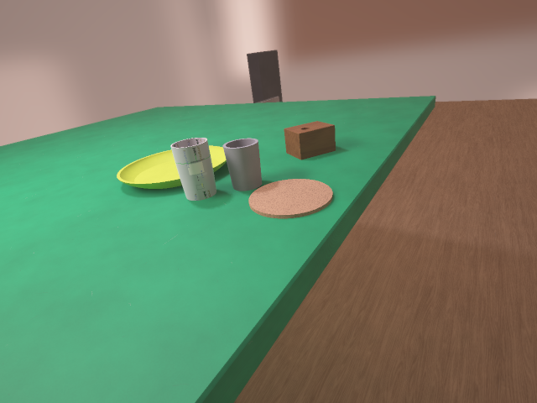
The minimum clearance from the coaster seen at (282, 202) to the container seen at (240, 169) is 9 millimetres.
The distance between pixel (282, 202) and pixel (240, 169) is 72 millimetres.
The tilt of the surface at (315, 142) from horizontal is 90 deg.
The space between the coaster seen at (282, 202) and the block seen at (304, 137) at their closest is 82 millimetres.
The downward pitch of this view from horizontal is 25 deg.
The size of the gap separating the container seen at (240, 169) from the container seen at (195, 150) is 16 millimetres.
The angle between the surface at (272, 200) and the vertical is 90 deg.
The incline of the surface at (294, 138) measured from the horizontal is 90 deg.
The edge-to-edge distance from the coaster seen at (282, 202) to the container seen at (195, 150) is 51 millimetres.
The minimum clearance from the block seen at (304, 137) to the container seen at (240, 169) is 84 millimetres.
